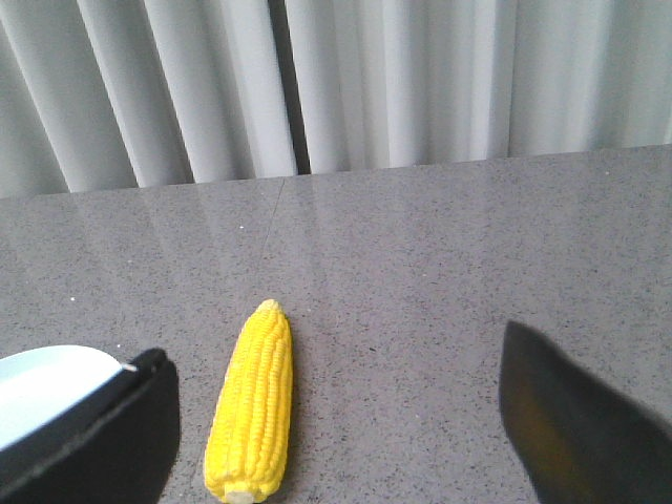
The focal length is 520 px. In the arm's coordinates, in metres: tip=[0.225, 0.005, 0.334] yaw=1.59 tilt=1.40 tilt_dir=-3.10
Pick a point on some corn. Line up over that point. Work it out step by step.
Corn: pixel (246, 450)
Where the gripper would land: below the image
Offset right in the image ≈ -0.083 m
Offset up in the image ≈ 0.124 m
Image right, in the arm's axes = (cos(yaw), sin(yaw)) = (cos(1.59), sin(1.59)) = (-0.019, 1.000)
Image up, in the arm's axes = (-sin(yaw), cos(yaw)) = (-1.000, -0.019)
Move = offset right * image right + offset up * image up = -0.083 * (-0.019, 1.000) + 0.124 * (-1.000, -0.019) = (-0.122, -0.085) m
New position = tip + move = (0.225, 0.005) + (-0.122, -0.085) = (0.103, -0.080) m
Length of the move = sqrt((-0.122)^2 + (-0.085)^2) = 0.149 m
Lined up already (within 0.02 m)? 0.149 >= 0.02, so no
